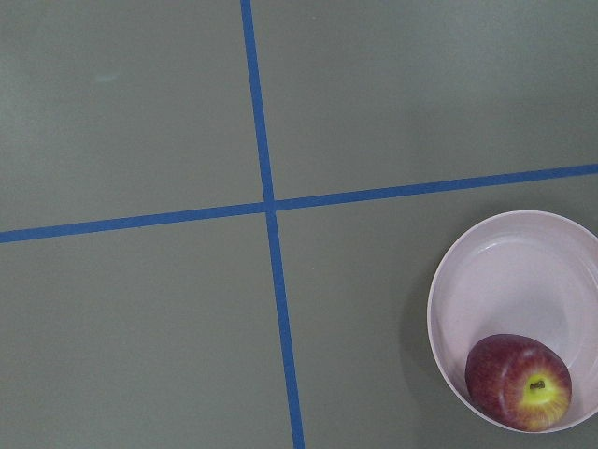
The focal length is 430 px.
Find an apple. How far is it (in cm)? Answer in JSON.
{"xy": [518, 381], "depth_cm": 34.3}
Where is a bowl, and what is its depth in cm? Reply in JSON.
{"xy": [518, 275], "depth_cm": 42.0}
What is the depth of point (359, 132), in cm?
43.1
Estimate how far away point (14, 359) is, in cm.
38.6
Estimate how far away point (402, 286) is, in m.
0.417
